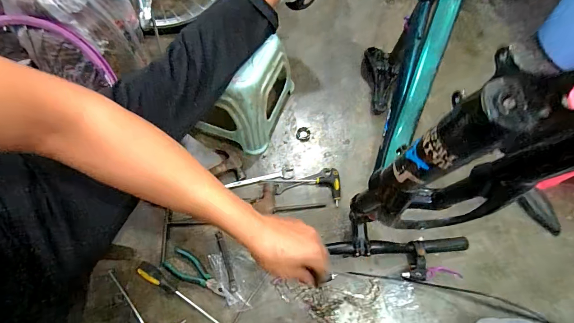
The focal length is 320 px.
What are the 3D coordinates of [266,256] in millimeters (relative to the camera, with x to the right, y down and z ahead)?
(-26, 120, 398)

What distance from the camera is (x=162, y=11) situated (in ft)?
3.44

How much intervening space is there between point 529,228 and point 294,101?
70.3 centimetres

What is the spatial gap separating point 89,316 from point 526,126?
81.7 centimetres

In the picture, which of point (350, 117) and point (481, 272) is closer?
point (481, 272)

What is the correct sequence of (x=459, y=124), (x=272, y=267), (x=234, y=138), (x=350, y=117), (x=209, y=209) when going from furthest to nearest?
1. (x=350, y=117)
2. (x=234, y=138)
3. (x=272, y=267)
4. (x=209, y=209)
5. (x=459, y=124)

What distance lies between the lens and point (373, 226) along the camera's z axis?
2.655 feet

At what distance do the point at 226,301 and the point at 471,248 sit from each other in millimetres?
599

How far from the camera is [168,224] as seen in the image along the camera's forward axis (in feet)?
2.53

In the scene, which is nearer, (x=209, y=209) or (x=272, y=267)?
(x=209, y=209)

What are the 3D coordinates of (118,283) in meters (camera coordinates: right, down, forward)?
(-0.376, 0.271, 0.706)

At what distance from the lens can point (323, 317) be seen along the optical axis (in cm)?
70.2

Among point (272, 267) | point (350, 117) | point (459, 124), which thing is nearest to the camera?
point (459, 124)

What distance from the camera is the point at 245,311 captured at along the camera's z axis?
2.281ft

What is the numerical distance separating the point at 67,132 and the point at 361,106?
0.80 metres

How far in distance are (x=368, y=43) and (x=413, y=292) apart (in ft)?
2.49

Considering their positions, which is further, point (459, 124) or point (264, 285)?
point (264, 285)

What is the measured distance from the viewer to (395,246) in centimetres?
73.7

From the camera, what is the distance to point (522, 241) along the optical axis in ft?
2.59

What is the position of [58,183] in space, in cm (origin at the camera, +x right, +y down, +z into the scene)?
(-31.3, 3.1, 43.2)

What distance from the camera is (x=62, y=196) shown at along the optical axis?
0.43m

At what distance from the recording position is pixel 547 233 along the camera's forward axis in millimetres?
798

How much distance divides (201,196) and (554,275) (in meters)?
0.85
